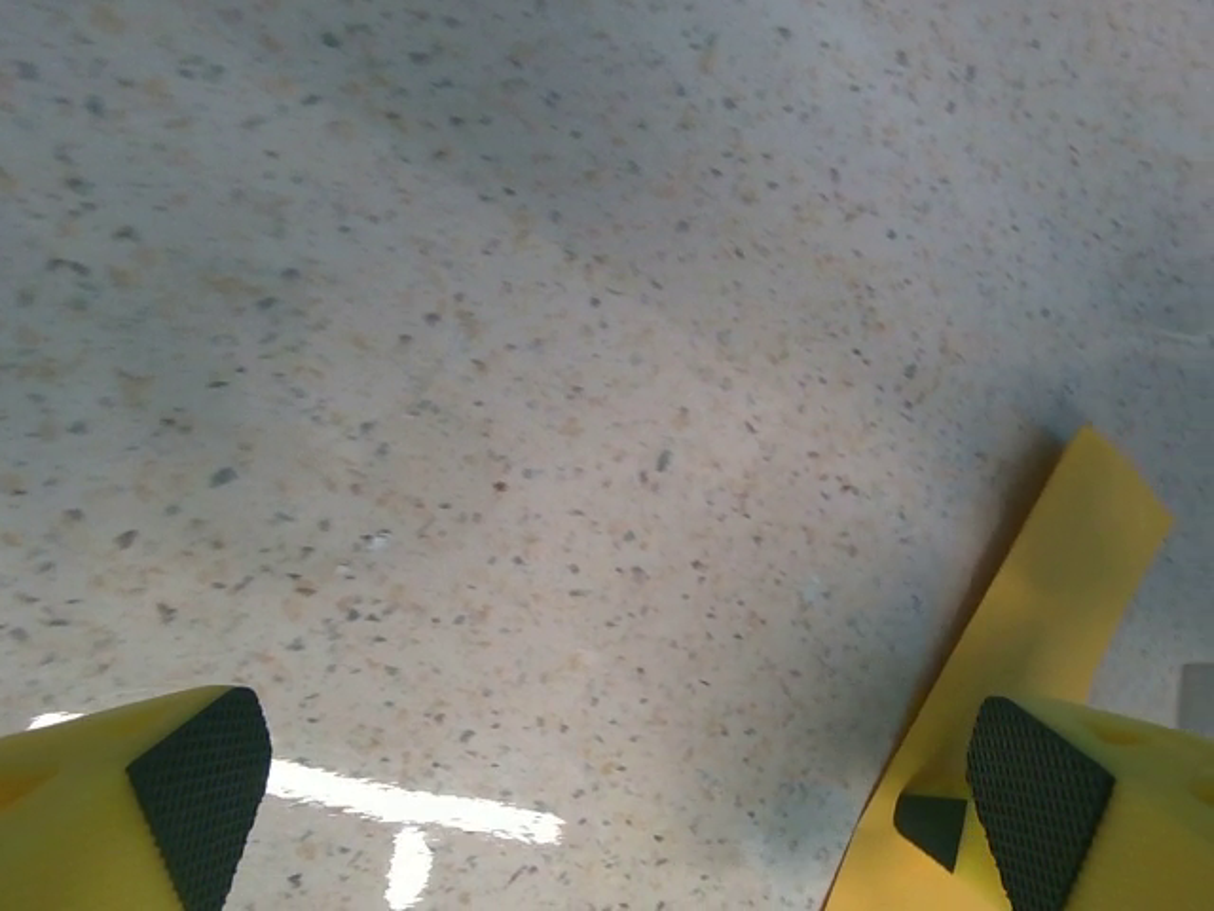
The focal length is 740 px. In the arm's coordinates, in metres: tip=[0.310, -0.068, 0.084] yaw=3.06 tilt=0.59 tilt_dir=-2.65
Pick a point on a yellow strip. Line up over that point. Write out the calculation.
Yellow strip: pixel (1053, 589)
Going straight down, the gripper lands at: (446, 565)
Offset right in the image ≈ 0.215 m
Offset up in the image ≈ -0.041 m
Image right, in the arm's axes = (cos(yaw), sin(yaw)) = (cos(3.06), sin(3.06)) = (-0.997, 0.082)
Image up, in the arm's axes = (-sin(yaw), cos(yaw)) = (-0.082, -0.997)
Move = offset right · image right + offset up · image up = 0.215 · (-0.997, 0.082) + (-0.041) · (-0.082, -0.997) = (-0.211, 0.059) m
Target = tip + move = (0.310, -0.068) + (-0.211, 0.059) = (0.099, -0.009) m
Distance to move = √((-0.211)² + 0.059²) = 0.219 m
Lined up before moving (within 0.02 m)? 0.219 ≥ 0.02, so no
